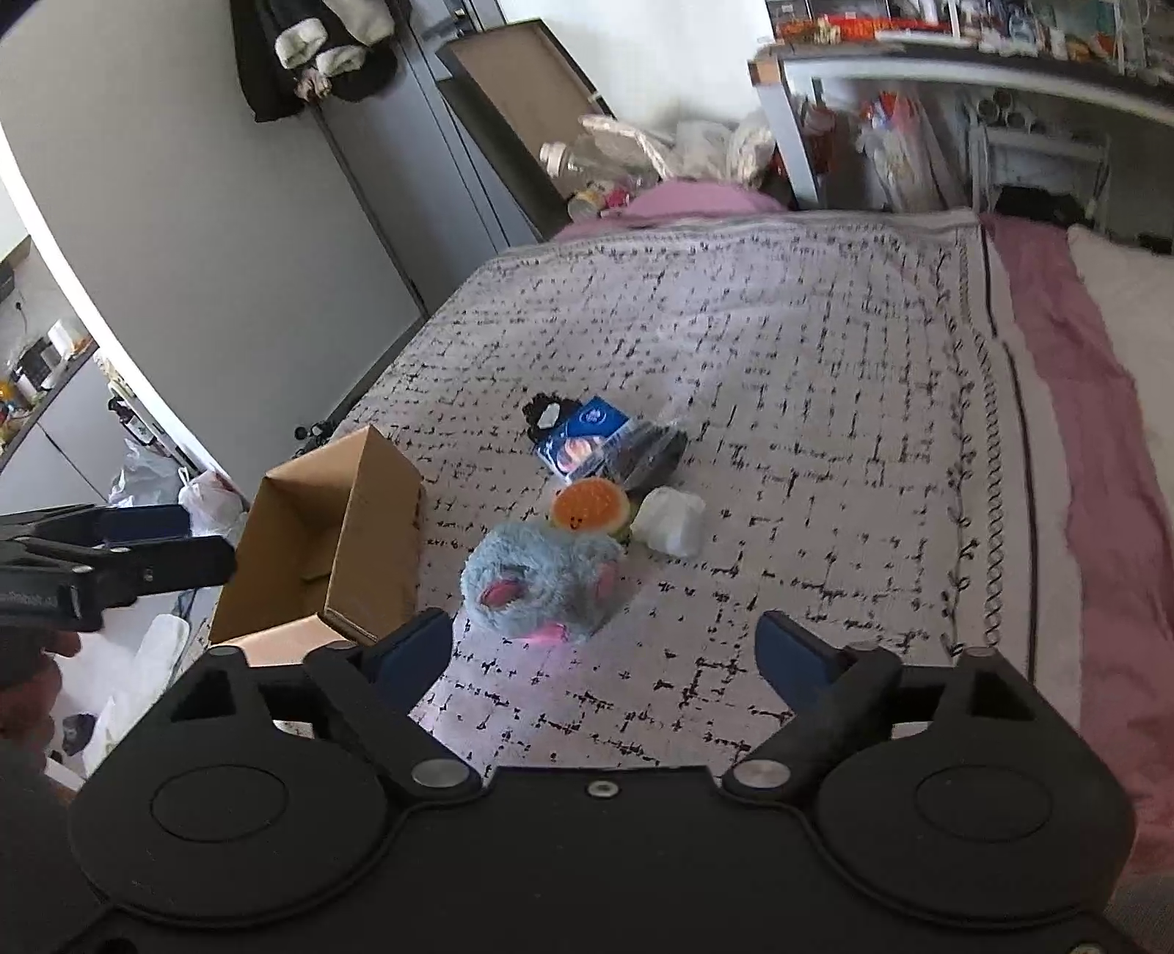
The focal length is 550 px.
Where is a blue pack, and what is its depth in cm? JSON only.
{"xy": [569, 452], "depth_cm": 43.7}
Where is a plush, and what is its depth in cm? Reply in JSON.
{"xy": [532, 581], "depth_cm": 31.7}
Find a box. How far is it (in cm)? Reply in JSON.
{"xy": [315, 521], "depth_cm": 52.0}
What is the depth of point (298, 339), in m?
1.448
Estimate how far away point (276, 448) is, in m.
1.431
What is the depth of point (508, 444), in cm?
52.1
